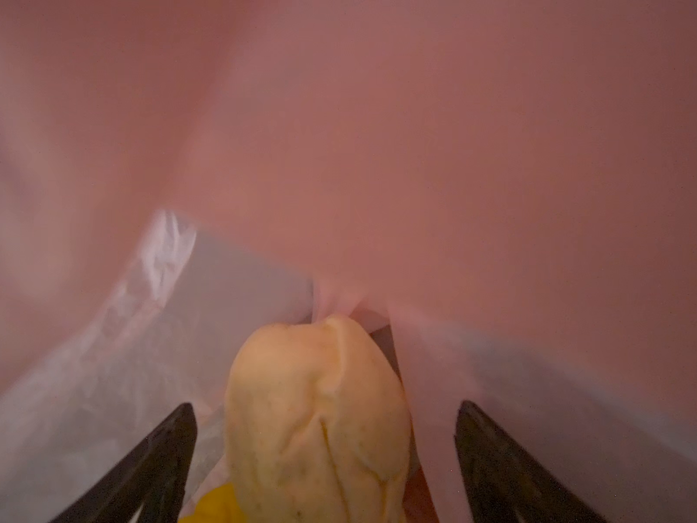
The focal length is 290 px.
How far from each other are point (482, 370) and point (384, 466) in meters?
0.058

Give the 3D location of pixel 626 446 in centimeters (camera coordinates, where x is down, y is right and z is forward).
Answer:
(5.7, 9.0, 10.7)

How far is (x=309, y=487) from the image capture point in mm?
87

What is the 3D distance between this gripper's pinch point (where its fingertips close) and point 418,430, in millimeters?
55

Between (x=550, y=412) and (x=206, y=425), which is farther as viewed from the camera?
(x=206, y=425)

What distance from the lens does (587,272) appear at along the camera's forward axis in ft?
0.417

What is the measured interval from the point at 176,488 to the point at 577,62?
0.788 feet

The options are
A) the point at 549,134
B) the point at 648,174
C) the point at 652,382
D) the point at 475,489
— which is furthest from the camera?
the point at 549,134

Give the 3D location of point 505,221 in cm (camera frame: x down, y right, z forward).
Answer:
(-1.8, 7.3, 14.6)

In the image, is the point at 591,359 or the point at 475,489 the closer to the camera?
the point at 475,489

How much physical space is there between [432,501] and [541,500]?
70 mm

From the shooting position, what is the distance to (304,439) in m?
0.090

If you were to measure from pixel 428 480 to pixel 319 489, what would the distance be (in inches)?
2.23

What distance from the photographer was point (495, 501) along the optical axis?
0.275ft

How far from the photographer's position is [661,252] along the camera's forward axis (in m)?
0.121

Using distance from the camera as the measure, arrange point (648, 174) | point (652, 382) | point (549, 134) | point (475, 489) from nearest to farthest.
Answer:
1. point (475, 489)
2. point (652, 382)
3. point (648, 174)
4. point (549, 134)

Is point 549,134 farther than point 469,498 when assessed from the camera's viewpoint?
Yes

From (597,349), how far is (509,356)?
2.8 centimetres

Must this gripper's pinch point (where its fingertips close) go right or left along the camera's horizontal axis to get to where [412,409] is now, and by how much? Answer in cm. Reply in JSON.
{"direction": "right", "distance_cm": 3.7}

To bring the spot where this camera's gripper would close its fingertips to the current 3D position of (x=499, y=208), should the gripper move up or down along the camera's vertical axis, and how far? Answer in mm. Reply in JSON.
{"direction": "up", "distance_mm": 72}

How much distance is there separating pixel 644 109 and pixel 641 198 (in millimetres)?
42

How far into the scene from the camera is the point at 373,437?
9.4 centimetres

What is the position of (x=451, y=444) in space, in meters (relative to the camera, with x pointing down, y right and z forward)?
(0.068, 0.040, 0.123)

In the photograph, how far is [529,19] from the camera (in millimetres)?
179

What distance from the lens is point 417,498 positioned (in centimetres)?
12.2

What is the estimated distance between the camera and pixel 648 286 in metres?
0.119

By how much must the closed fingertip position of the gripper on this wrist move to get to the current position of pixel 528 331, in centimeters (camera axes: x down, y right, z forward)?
(-2.2, 8.2, 3.2)
